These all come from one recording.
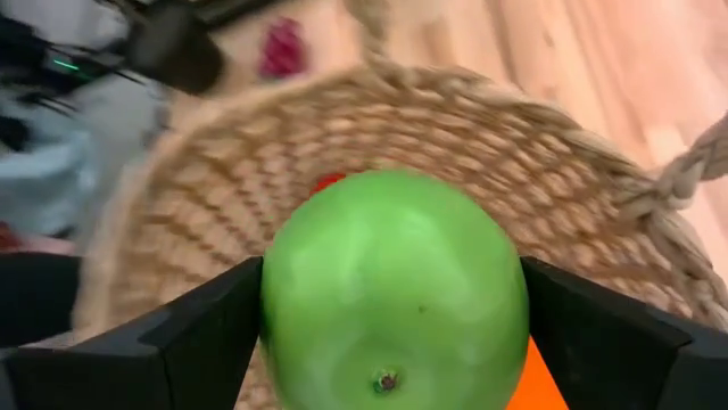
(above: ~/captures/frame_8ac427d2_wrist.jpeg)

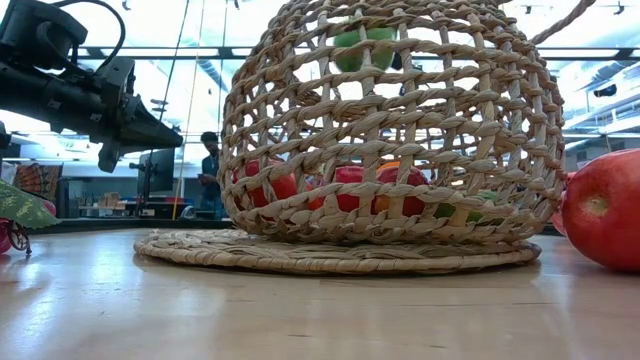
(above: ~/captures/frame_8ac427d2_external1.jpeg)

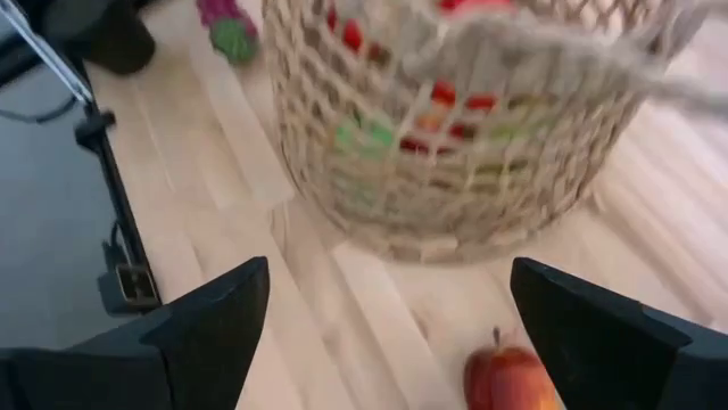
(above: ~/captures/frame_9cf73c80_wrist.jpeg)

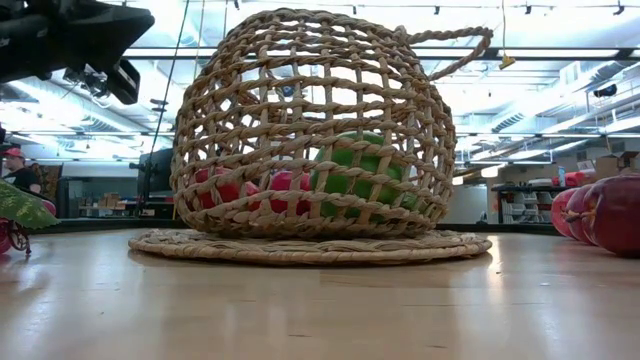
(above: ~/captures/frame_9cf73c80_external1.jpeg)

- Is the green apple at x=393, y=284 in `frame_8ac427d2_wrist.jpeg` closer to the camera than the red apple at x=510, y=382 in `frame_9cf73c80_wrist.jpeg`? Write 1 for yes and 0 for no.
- 1
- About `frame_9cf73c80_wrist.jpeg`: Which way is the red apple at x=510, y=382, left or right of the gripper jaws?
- Right.
